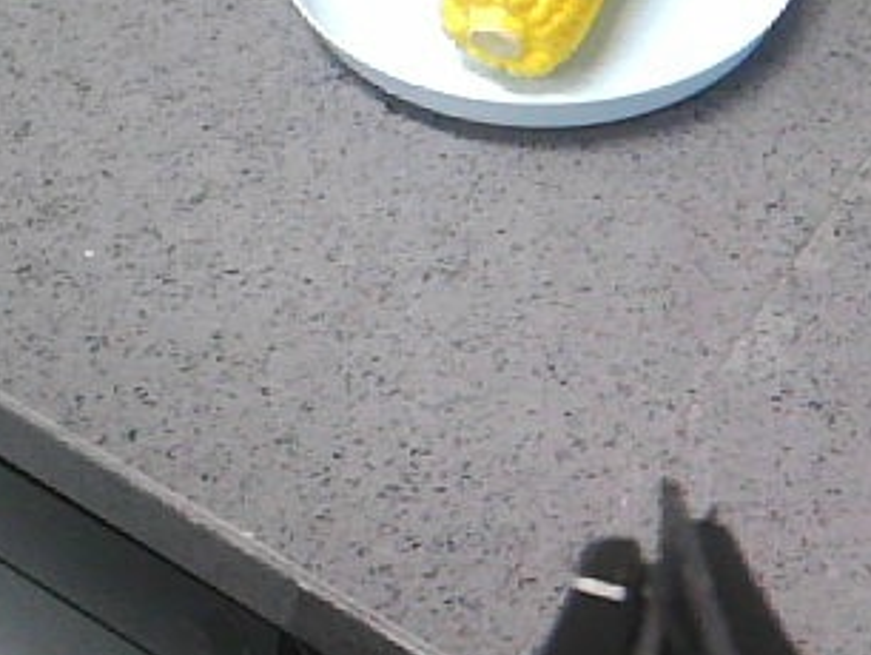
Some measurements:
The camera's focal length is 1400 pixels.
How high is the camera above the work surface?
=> It's 12.5 inches up.
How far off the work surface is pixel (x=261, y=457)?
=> Its height is 0.0 inches.
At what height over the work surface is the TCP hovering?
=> The tips are 8.2 inches up.
